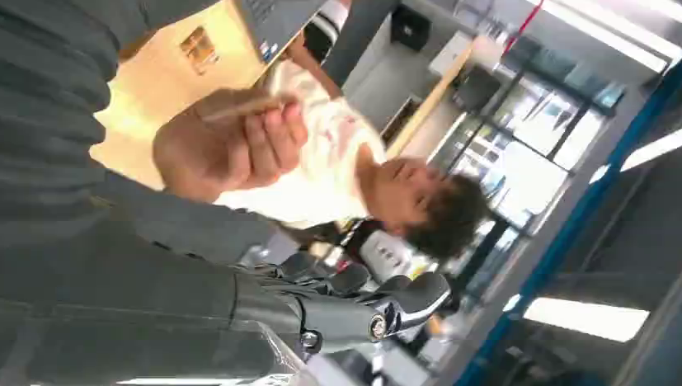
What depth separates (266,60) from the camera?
2.627 ft

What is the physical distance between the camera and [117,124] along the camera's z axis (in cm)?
57.8

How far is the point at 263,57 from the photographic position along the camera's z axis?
2.576 ft

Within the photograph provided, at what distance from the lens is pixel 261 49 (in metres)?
0.760
